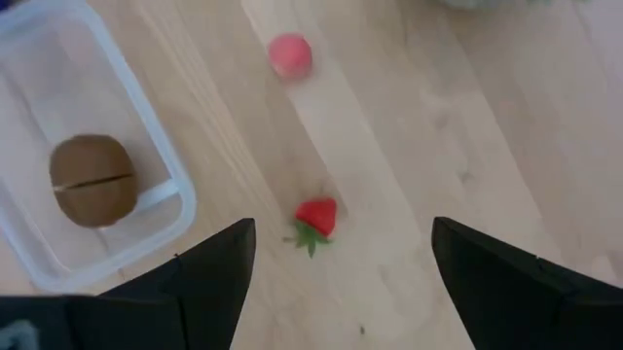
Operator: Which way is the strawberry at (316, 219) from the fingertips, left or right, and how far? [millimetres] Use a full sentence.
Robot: Taken left-right from the claw, the strawberry at (316, 219) is located 8 millimeters left.
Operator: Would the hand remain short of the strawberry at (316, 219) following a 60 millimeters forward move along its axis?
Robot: Yes.
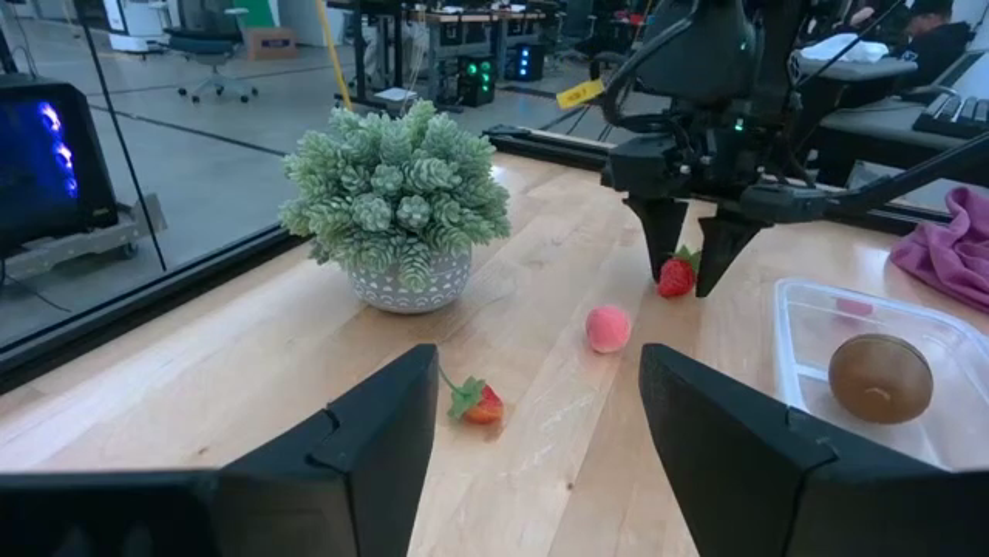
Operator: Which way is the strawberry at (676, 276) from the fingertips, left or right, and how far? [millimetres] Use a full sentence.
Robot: Taken left-right from the claw, the strawberry at (676, 276) is located 138 millimeters right.
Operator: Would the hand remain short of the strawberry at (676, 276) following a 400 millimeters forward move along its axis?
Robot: No.
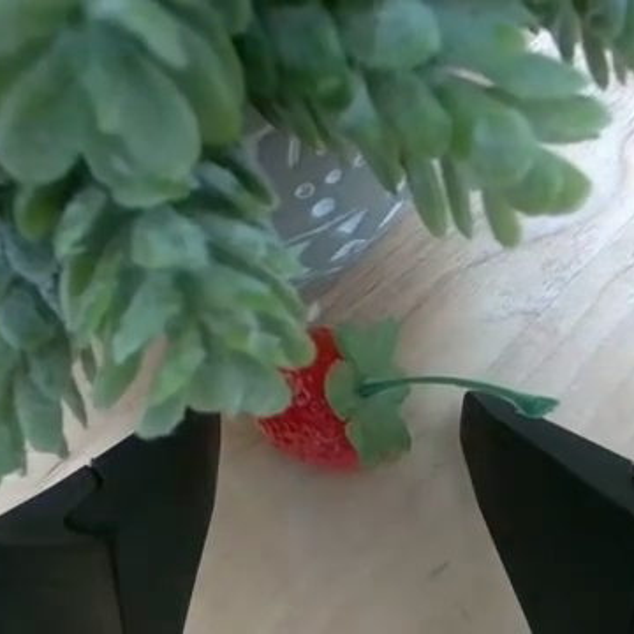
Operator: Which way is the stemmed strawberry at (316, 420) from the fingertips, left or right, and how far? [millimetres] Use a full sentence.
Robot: Taken left-right from the claw, the stemmed strawberry at (316, 420) is located 6 millimeters left.
